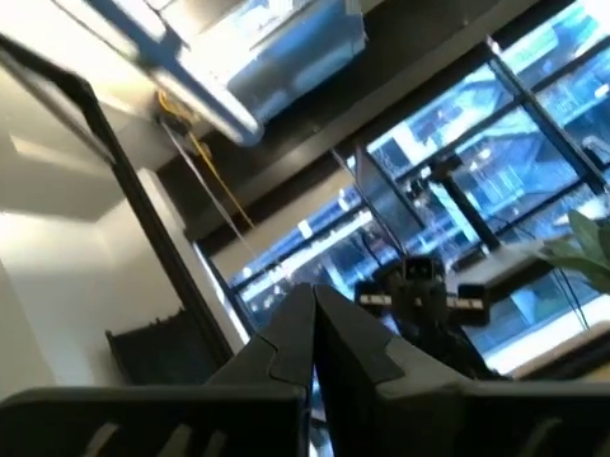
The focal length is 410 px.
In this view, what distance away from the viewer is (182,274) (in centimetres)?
81.2

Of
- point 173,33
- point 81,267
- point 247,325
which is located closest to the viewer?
point 173,33

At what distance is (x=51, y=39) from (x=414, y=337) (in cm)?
244.1

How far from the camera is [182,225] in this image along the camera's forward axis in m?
3.766

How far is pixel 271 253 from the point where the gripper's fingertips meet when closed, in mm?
3645

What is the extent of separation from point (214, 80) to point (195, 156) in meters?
1.773

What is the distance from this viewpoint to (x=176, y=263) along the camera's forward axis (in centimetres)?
81.5

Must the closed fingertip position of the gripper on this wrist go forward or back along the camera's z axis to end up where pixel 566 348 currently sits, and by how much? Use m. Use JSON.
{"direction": "forward", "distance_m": 0.659}

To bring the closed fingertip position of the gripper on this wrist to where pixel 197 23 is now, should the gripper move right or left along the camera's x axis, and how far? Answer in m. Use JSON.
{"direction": "left", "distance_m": 0.590}

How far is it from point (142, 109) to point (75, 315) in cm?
166.1

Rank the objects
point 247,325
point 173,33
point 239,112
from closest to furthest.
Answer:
point 173,33 < point 239,112 < point 247,325

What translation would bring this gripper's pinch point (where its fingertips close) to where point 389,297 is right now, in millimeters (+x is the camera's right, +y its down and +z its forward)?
(123, 86, 517)

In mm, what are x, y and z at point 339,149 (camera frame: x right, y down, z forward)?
(305, -713, 3718)

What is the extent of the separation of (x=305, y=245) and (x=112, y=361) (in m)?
1.842

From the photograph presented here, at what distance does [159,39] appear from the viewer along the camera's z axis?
1.548 meters

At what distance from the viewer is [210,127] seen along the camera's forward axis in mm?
3718

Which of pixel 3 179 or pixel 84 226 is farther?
pixel 84 226

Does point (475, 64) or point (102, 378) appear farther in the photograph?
point (475, 64)

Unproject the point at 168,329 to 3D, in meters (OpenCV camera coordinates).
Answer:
(-1.157, 0.853, 3.372)

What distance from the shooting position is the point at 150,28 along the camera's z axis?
4.860ft

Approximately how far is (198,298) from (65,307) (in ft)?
8.833

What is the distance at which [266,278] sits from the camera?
376.1 centimetres

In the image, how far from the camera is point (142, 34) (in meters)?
1.465

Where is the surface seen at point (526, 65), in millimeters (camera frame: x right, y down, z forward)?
(1885, -1396, 3614)

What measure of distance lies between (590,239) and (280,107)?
3.236m

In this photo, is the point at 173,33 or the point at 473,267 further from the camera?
the point at 173,33

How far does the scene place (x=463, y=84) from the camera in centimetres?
366.2
